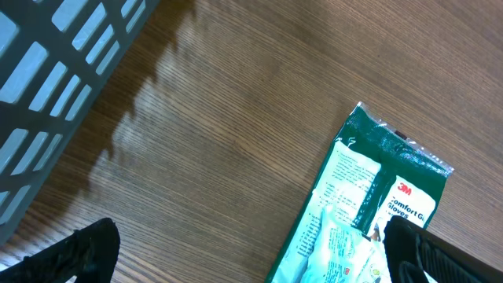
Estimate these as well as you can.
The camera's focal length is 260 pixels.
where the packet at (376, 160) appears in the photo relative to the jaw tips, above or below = above
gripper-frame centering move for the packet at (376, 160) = right 12.6 cm; down 5.8 cm
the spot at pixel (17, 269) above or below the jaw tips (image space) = below
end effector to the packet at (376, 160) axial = 15.3 cm
